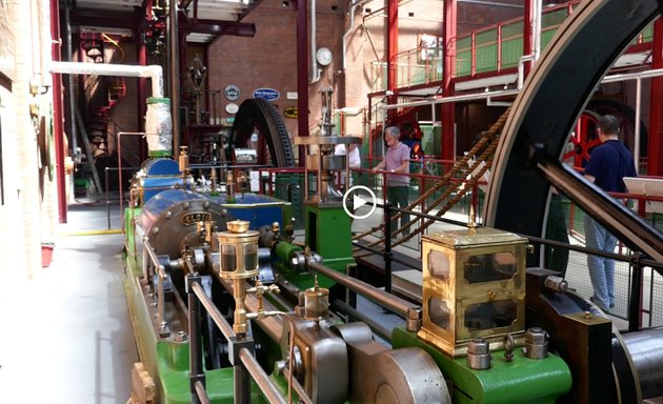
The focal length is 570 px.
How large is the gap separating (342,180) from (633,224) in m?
8.08

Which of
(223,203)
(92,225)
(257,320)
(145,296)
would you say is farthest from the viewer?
(92,225)

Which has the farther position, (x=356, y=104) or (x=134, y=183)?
(x=356, y=104)

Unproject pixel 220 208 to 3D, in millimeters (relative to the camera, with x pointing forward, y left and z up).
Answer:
(3590, 698, -43)

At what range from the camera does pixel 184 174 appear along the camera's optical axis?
5.14m

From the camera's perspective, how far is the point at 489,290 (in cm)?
120

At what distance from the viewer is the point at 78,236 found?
7480 millimetres

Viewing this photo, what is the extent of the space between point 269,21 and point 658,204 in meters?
14.2

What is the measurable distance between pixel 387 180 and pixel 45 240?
3.76 meters

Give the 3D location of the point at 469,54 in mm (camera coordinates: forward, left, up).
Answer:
(14242, -3450, 3686)

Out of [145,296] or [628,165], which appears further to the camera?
[628,165]

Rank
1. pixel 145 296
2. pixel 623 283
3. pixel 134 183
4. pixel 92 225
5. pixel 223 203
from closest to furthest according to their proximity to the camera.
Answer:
pixel 145 296
pixel 223 203
pixel 623 283
pixel 134 183
pixel 92 225

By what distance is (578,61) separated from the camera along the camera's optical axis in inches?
110

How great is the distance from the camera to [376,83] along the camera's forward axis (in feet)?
57.1

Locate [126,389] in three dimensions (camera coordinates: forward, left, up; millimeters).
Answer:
(3094, 1109, -1017)

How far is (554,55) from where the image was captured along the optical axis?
9.09ft

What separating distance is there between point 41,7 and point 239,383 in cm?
653

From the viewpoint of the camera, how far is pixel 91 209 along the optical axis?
10.5m

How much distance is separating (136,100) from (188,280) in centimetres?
1541

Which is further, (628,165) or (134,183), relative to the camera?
(134,183)

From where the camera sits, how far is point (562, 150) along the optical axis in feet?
10.0

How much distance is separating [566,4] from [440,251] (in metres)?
9.96

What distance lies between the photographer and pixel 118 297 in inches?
188
